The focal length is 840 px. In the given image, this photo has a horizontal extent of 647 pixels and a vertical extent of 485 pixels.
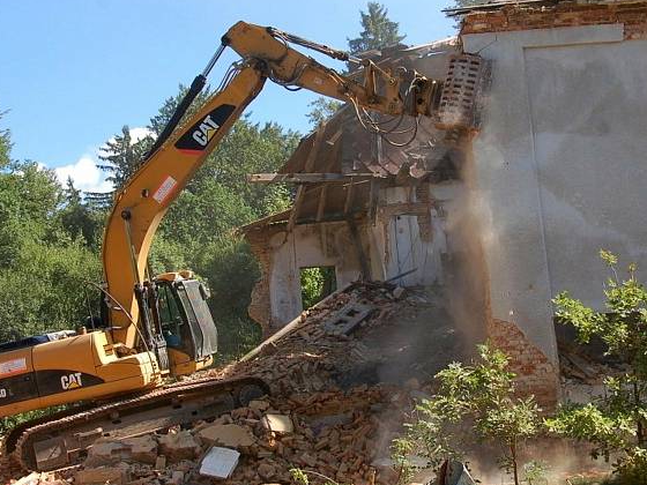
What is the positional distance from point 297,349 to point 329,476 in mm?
4381

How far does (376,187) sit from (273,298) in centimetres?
550

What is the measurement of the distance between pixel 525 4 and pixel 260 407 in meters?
6.19

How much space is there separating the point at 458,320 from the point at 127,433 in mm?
6296

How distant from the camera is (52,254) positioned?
32250mm

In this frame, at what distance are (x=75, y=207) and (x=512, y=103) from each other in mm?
38406

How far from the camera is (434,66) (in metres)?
14.8

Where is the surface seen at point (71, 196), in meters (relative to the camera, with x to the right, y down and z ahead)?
(-15.04, -2.74, 50.11)

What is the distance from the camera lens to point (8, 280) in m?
26.0

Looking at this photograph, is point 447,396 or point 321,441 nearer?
point 447,396

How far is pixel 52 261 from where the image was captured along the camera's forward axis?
101ft

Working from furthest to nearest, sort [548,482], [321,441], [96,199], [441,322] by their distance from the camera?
[96,199] → [441,322] → [321,441] → [548,482]

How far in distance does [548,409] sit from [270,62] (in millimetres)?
5709

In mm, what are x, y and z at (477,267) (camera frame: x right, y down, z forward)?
(2357, 377, 12747)

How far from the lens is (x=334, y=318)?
50.6ft

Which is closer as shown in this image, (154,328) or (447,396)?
(447,396)

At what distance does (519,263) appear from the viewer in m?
10.3

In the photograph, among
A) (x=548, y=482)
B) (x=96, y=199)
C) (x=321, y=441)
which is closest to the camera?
(x=548, y=482)

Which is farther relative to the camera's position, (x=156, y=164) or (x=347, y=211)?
(x=347, y=211)

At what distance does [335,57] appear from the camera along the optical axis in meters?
10.9

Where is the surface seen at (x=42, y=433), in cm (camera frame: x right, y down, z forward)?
(-355, 241, 1078)

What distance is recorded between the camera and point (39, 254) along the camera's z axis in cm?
3226

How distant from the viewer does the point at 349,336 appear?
14684mm
